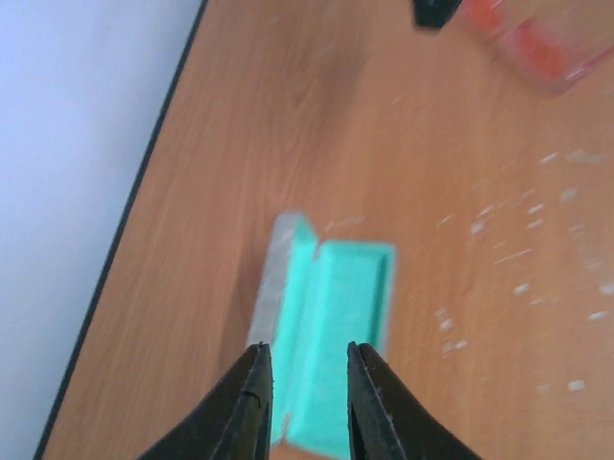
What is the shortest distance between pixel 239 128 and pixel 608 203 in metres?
0.35

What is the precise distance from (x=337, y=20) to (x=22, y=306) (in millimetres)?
468

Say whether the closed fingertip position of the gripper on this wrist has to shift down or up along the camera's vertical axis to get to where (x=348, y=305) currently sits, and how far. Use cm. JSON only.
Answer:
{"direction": "down", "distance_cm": 2.7}

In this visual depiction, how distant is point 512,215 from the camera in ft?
0.96

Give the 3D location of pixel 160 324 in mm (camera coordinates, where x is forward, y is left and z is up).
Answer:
(376, 144, -94)

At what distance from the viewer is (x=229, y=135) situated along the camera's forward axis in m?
0.44

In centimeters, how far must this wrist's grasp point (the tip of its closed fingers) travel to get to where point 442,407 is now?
21.3

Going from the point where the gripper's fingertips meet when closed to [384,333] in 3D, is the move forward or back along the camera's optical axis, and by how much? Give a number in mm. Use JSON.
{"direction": "forward", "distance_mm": 199}

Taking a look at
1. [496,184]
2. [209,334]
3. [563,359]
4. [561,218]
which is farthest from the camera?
[209,334]

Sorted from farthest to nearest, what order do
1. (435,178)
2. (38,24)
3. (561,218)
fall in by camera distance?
(38,24), (435,178), (561,218)

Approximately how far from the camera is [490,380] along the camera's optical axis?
0.26 m

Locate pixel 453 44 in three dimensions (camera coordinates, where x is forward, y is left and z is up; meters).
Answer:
(0.371, -0.149, 0.186)

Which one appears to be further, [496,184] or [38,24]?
[38,24]

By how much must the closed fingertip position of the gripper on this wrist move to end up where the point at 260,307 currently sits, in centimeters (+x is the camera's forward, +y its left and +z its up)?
(15.6, 3.0, -1.6)

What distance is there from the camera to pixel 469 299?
0.28 m

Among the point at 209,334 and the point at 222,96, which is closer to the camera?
the point at 209,334

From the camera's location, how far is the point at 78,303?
1.428 ft

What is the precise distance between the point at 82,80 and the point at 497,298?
484 millimetres

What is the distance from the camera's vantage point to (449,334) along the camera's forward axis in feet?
0.91

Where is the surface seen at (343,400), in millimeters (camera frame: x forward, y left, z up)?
(286, -31, -129)

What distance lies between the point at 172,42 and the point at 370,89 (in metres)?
0.34

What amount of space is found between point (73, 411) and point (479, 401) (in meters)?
0.38

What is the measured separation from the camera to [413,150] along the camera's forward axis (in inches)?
13.55

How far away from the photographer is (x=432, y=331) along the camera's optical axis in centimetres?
28.3

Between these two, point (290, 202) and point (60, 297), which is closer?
point (290, 202)

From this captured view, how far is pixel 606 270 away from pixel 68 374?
522 millimetres

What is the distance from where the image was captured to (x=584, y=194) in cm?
27.9
